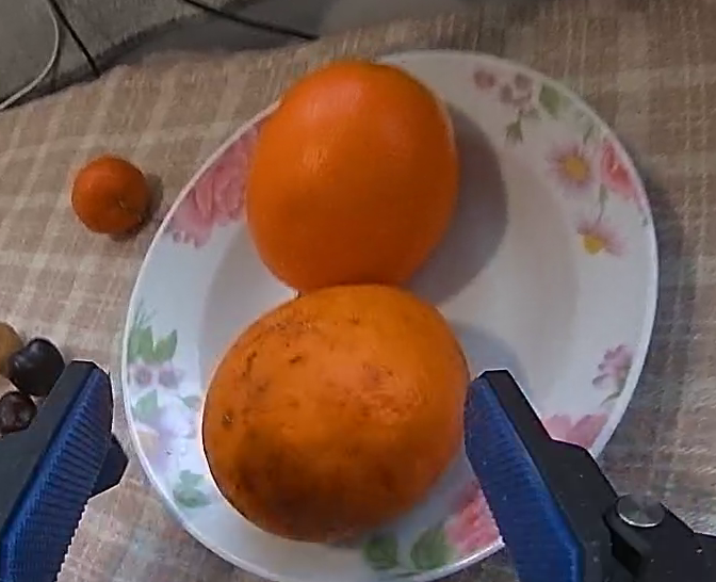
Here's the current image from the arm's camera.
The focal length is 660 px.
**Question:** 11 cm: is pixel 59,510 farther than that from the camera? Answer in JSON.
**Answer:** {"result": false}

**Question:** how far away is pixel 452,241 from the camera in this shot
Give it in centimeters. Answer in JSON.
**Answer:** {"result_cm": 21.8}

**Question:** Camera distance of pixel 182,553? Give it in centimeters. Answer in JSON.
**Answer:** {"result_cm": 21.9}

**Question:** How far is pixel 498,78 from where the picture was taken? Give it in centimeters. Answer in JSON.
**Answer:** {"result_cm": 20.8}

**Question:** Which of pixel 0,386 and pixel 162,64 is at the front, depth-wise? Answer in JSON.
**Answer:** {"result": "pixel 0,386"}

**Question:** How far does pixel 51,65 lie from the point of view of this shot? Give it in centimeters. Answer in JSON.
**Answer:** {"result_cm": 41.7}

**Question:** Estimate the distance that separates pixel 452,241 and pixel 162,64. Give it in centimeters. Answer in JSON.
**Answer:** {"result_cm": 23.5}

